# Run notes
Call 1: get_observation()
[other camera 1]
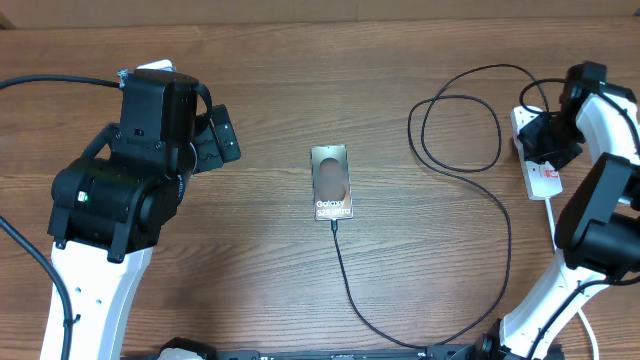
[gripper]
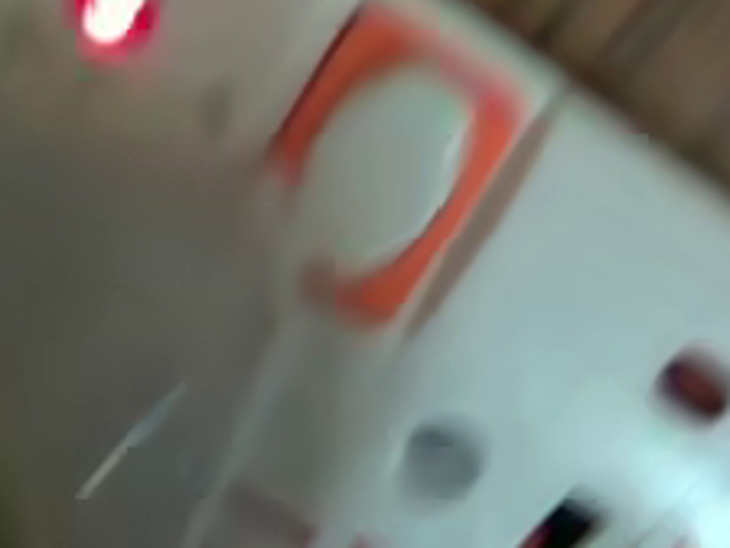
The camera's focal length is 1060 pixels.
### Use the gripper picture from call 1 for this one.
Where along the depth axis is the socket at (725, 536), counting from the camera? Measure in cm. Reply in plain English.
Depth: 9.4 cm.

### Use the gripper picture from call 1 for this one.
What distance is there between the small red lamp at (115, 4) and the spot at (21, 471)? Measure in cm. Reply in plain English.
About 3.8 cm apart.

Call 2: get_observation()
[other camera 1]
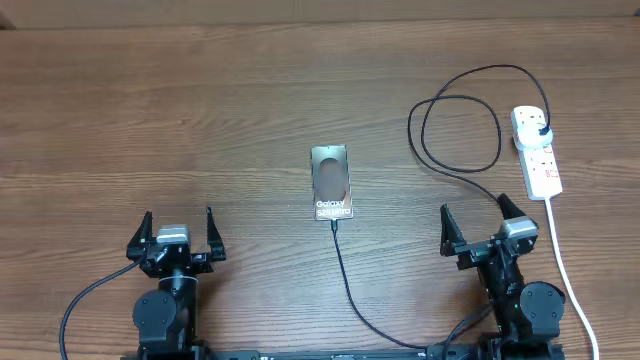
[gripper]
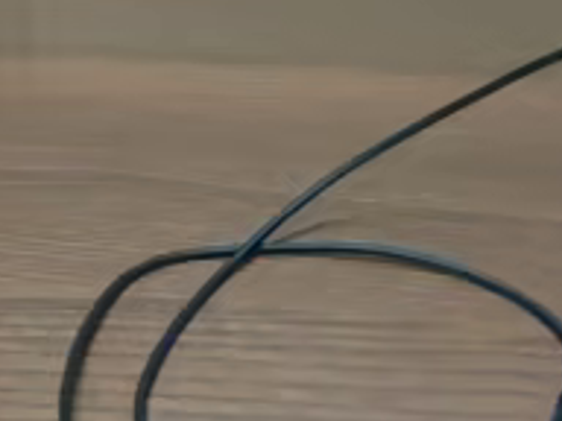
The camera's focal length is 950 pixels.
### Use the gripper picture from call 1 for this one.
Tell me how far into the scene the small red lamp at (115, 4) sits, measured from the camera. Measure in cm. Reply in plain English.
Depth: 7.5 cm.

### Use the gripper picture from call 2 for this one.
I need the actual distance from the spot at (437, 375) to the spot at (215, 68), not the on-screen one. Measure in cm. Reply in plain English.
29.6 cm

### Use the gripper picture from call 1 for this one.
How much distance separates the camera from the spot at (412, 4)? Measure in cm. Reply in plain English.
I'd estimate 8.2 cm.

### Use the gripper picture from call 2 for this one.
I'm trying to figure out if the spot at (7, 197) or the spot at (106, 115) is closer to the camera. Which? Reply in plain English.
The spot at (7, 197) is in front.

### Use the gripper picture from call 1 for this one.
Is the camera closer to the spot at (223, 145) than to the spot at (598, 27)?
Yes.

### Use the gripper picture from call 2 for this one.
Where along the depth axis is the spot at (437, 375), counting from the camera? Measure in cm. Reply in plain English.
39.5 cm or so.

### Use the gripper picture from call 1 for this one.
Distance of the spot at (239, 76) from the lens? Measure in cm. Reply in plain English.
That's 7.9 cm.

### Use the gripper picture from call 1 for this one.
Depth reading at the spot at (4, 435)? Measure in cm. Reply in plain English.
About 5.1 cm from the camera.

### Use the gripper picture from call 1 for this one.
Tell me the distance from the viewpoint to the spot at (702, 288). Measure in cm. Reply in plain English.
Its depth is about 8.9 cm.

